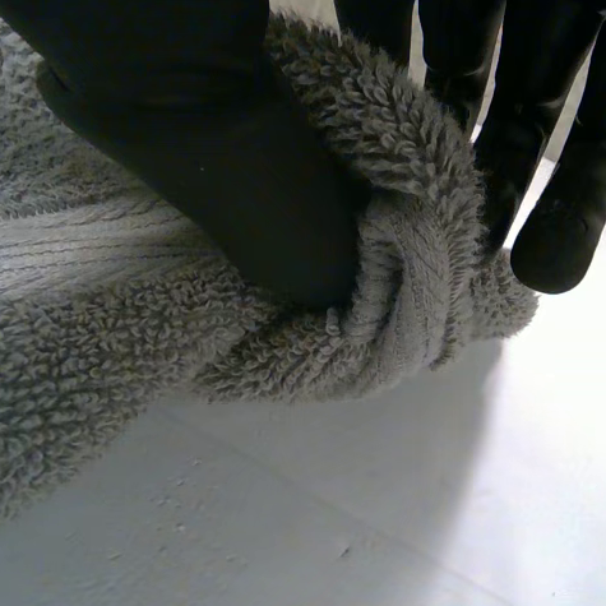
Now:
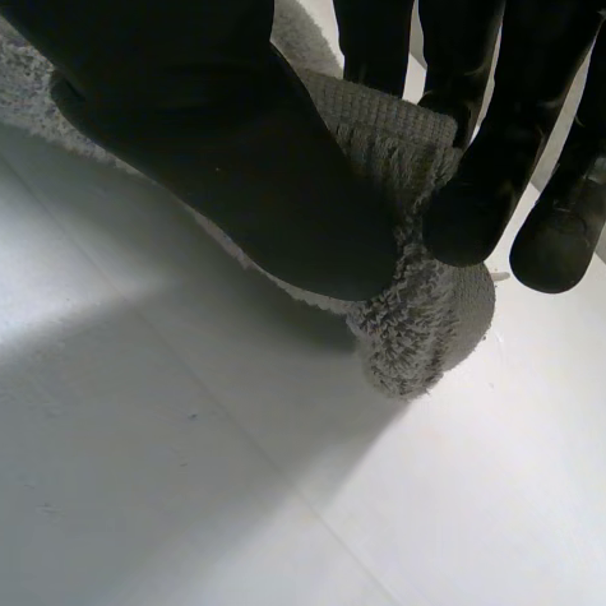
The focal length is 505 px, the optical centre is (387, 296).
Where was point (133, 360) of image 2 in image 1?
[263, 514]
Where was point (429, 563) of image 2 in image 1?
out of view
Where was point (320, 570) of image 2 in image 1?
out of view
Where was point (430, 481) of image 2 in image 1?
out of view
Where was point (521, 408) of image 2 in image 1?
out of view
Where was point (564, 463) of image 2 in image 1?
out of view
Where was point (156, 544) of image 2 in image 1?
out of view
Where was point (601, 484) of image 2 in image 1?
out of view
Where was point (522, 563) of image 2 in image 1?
out of view
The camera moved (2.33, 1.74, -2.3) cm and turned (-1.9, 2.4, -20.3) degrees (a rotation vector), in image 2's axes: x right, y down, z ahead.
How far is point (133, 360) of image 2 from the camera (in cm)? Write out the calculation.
Match in image 1: (263, 514)
Lens distortion: small
Corrected for the turn = (263, 514) rotated by (1.9, -2.4, 20.3) degrees = (177, 438)
Disparity in y = 438 − 360 = 78 px
Pixels from centre = 438 − 296 = 142 px
Depth = (focal length × move down − pixels from centre × move ahead) ÷ disparity = (505 × 1.74 − 142 × (-2.3)) ÷ 78 = (878.7 − (-326.6)) ÷ 78 = 1205.3 ÷ 78 = 15.5 cm
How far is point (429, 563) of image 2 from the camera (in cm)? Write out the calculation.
Match in image 1: out of view, so can't triangulate
Depth ≈ 18.3 cm
